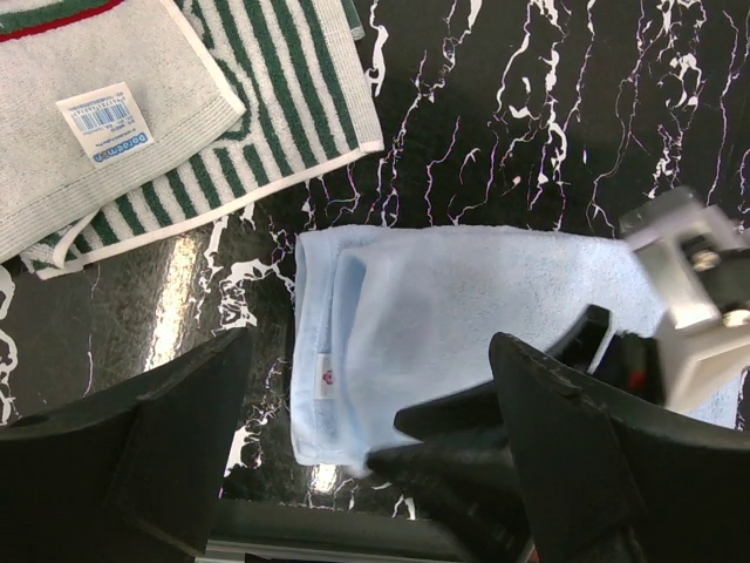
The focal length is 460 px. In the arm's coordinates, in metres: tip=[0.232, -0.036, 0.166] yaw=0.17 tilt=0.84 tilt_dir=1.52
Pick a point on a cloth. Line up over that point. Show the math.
Cloth: pixel (63, 47)
Going straight down, the gripper lands at: (321, 304)
Gap right in the picture ~ -0.137 m
Gap up in the picture ~ 0.137 m
Picture right, in the arm's axes = (cos(yaw), sin(yaw)) = (cos(0.17), sin(0.17)) = (0.986, 0.169)
Picture up, in the arm's axes = (-sin(yaw), cos(yaw)) = (-0.169, 0.986)
Move = gap right * picture right + gap up * picture up = -0.137 * (0.986, 0.169) + 0.137 * (-0.169, 0.986) = (-0.158, 0.112) m
New position = tip + move = (0.232, -0.036) + (-0.158, 0.112) = (0.074, 0.076) m
Distance to move = sqrt((-0.158)**2 + 0.112**2) = 0.194 m
Lined up to begin with (within 0.02 m)? 0.194 >= 0.02, so no
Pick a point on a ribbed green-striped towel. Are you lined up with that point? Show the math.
Ribbed green-striped towel: pixel (285, 53)
Going straight down, the gripper lands at: (321, 304)
Gap right in the picture ~ -0.022 m
Gap up in the picture ~ 0.154 m
Picture right, in the arm's axes = (cos(yaw), sin(yaw)) = (cos(0.17), sin(0.17)) = (0.986, 0.169)
Picture up, in the arm's axes = (-sin(yaw), cos(yaw)) = (-0.169, 0.986)
Move = gap right * picture right + gap up * picture up = -0.022 * (0.986, 0.169) + 0.154 * (-0.169, 0.986) = (-0.048, 0.148) m
New position = tip + move = (0.232, -0.036) + (-0.048, 0.148) = (0.184, 0.112) m
Distance to move = sqrt((-0.048)**2 + 0.148**2) = 0.156 m
Lined up (within 0.02 m)? 0.156 >= 0.02, so no
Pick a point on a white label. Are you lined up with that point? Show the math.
White label: pixel (106, 120)
Going straight down, the gripper lands at: (321, 304)
Gap right in the picture ~ -0.116 m
Gap up in the picture ~ 0.100 m
Picture right, in the arm's axes = (cos(yaw), sin(yaw)) = (cos(0.17), sin(0.17)) = (0.986, 0.169)
Picture up, in the arm's axes = (-sin(yaw), cos(yaw)) = (-0.169, 0.986)
Move = gap right * picture right + gap up * picture up = -0.116 * (0.986, 0.169) + 0.100 * (-0.169, 0.986) = (-0.131, 0.079) m
New position = tip + move = (0.232, -0.036) + (-0.131, 0.079) = (0.101, 0.043) m
Distance to move = sqrt((-0.131)**2 + 0.079**2) = 0.153 m
Lined up (within 0.02 m)? 0.153 >= 0.02, so no
